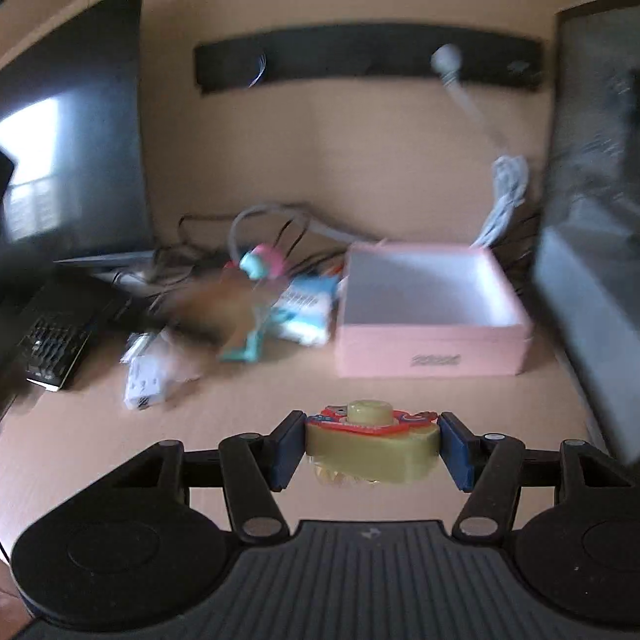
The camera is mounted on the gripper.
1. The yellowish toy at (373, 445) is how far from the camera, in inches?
about 4.6 inches
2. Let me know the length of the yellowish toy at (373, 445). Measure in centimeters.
about 4.5 centimeters
